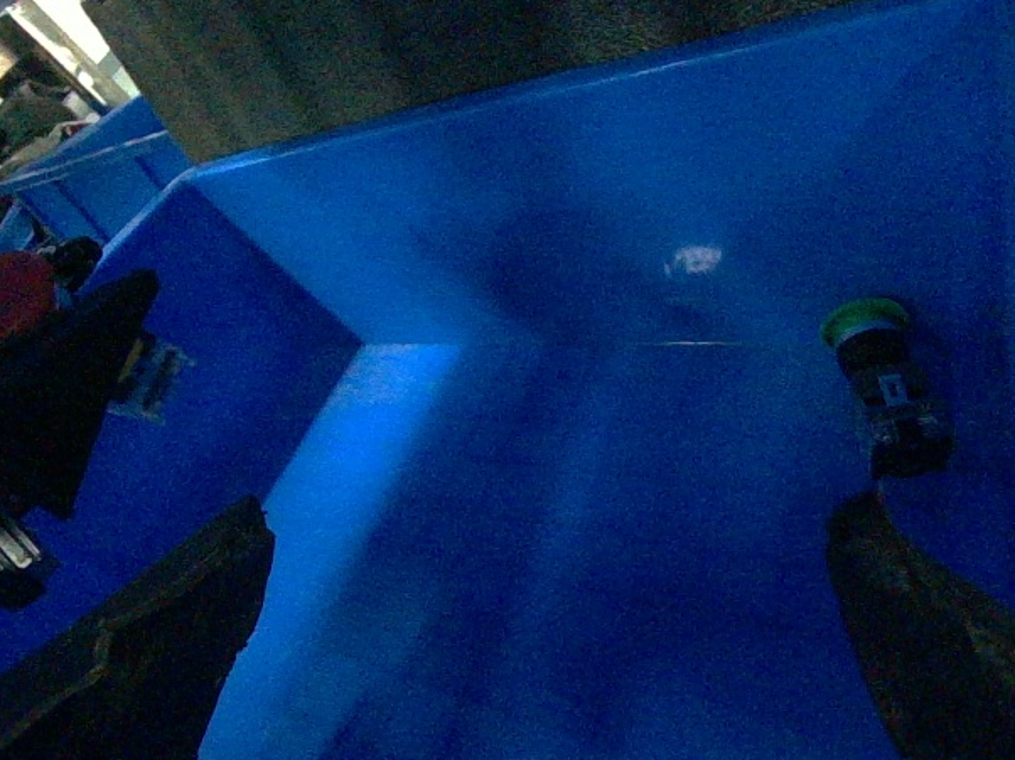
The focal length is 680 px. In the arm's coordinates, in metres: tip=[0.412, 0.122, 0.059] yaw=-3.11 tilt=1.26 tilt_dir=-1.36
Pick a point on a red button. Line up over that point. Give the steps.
Red button: at (5, 297)
Going straight down, the gripper lands at: (775, 756)
Offset right in the image: about -0.185 m
Offset up in the image: about 0.114 m
Image right, in the arm's axes = (cos(yaw), sin(yaw)) = (cos(-3.11), sin(-3.11)) = (-1.000, -0.032)
Image up, in the arm's axes = (-sin(yaw), cos(yaw)) = (0.032, -1.000)
Move = offset right * image right + offset up * image up = -0.185 * (-1.000, -0.032) + 0.114 * (0.032, -1.000) = (0.189, -0.108) m
Target = tip + move = (0.412, 0.122) + (0.189, -0.108) = (0.601, 0.014) m
Length of the move = sqrt(0.189^2 + (-0.108)^2) = 0.218 m
Lined up already (within 0.02 m)? 0.218 >= 0.02, so no
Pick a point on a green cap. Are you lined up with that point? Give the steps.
Green cap: at (864, 312)
Going straight down, the gripper lands at: (775, 756)
Offset right in the image: about 0.083 m
Offset up in the image: about 0.168 m
Image right, in the arm's axes = (cos(yaw), sin(yaw)) = (cos(-3.11), sin(-3.11)) = (-1.000, -0.032)
Image up, in the arm's axes = (-sin(yaw), cos(yaw)) = (0.032, -1.000)
Move = offset right * image right + offset up * image up = 0.083 * (-1.000, -0.032) + 0.168 * (0.032, -1.000) = (-0.078, -0.171) m
Target = tip + move = (0.412, 0.122) + (-0.078, -0.171) = (0.334, -0.049) m
Length of the move = sqrt((-0.078)^2 + (-0.171)^2) = 0.188 m
Lined up (within 0.02 m)? 0.188 >= 0.02, so no
